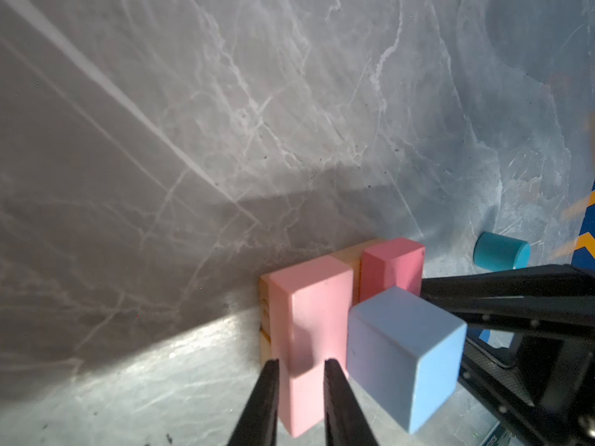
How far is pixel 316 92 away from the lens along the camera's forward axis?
0.109 metres

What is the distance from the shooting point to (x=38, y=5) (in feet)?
0.209

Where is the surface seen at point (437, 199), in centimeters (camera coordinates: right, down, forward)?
(9.4, -1.5, 17.9)

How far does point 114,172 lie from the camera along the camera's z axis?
0.258 ft

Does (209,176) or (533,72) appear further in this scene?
(533,72)

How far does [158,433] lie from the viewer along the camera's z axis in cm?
10.5

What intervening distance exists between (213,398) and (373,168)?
0.124 metres

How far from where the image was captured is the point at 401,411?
0.089 m

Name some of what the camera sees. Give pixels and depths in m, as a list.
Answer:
- pink wooden bar (310, 314): 0.095 m
- light-blue wooden cube (401, 352): 0.086 m

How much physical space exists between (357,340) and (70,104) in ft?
0.370

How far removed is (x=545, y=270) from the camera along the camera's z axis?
134 millimetres

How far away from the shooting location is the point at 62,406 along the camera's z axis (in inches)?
3.35

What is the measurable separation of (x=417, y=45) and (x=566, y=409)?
0.525ft

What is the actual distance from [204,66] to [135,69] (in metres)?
0.019

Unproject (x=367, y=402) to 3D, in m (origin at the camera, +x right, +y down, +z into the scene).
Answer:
(0.049, 0.117, 0.187)

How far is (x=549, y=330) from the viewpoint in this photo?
0.321 ft

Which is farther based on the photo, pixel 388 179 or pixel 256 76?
pixel 388 179

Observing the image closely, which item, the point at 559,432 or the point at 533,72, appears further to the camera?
the point at 533,72
